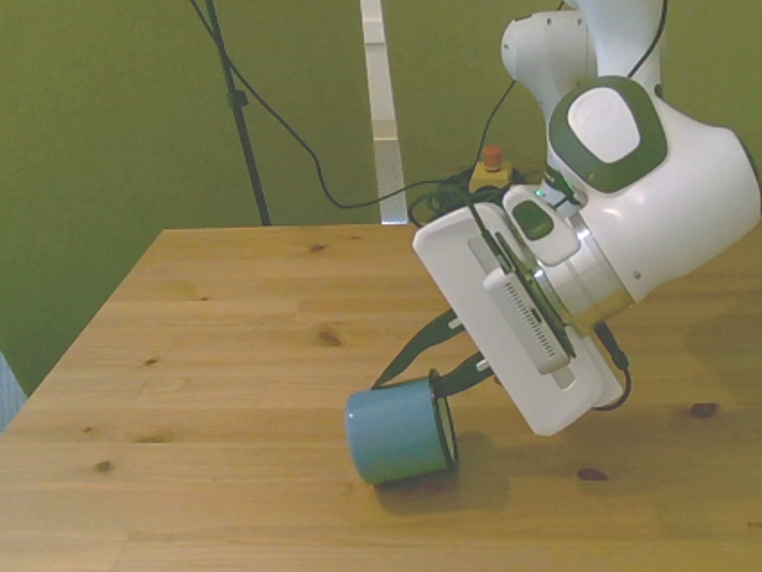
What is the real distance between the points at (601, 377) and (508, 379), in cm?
7.4
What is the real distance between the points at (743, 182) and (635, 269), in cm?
9.8
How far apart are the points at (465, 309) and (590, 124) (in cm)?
17.4
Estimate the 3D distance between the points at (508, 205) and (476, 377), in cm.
14.5
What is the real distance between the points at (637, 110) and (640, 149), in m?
0.033
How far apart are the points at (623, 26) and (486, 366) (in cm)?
35.4
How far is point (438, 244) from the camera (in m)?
0.561
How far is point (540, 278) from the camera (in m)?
0.545
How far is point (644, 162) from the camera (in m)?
0.524
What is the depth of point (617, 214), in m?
0.528
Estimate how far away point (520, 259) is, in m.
0.544
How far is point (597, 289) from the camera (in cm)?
52.5
